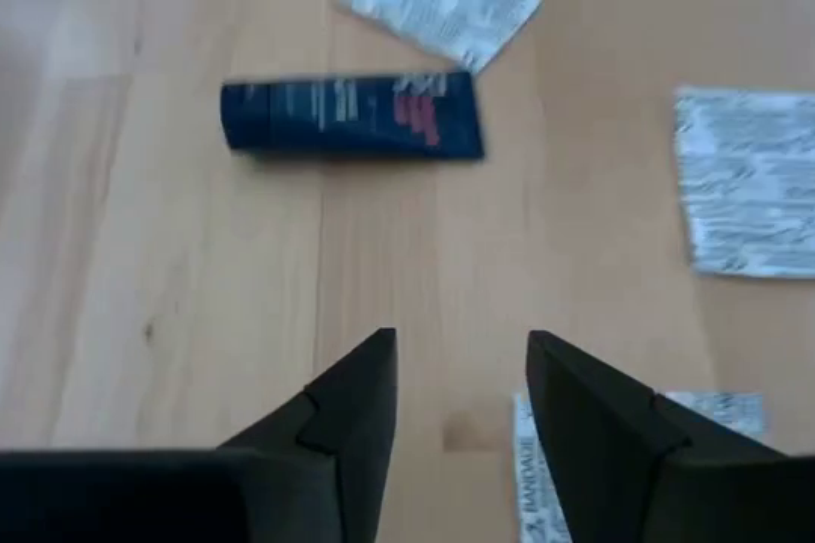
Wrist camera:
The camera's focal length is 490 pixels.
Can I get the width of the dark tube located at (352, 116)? Close to 3cm.
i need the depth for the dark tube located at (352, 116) 19cm.
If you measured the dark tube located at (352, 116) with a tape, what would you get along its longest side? Roughly 10cm at its longest.
